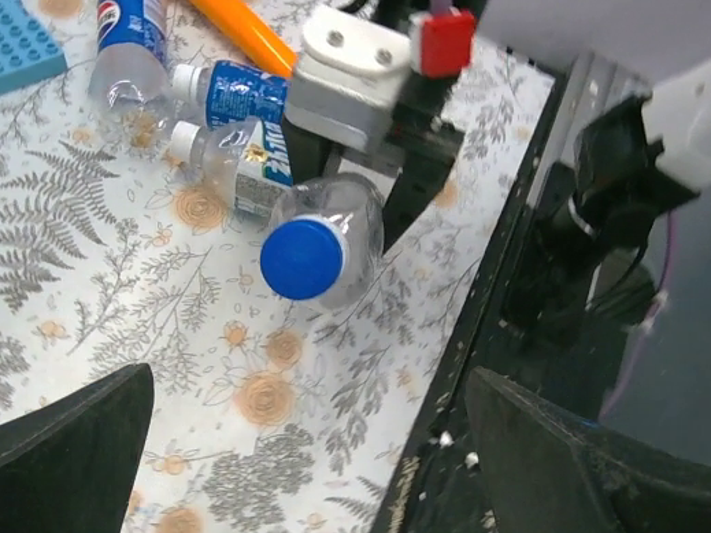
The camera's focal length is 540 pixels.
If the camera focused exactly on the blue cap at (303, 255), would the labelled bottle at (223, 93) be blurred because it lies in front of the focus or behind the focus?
Behind the focus
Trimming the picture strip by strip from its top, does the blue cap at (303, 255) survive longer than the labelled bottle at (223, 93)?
Yes
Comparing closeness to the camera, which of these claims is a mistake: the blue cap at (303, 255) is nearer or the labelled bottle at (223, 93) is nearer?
The labelled bottle is nearer
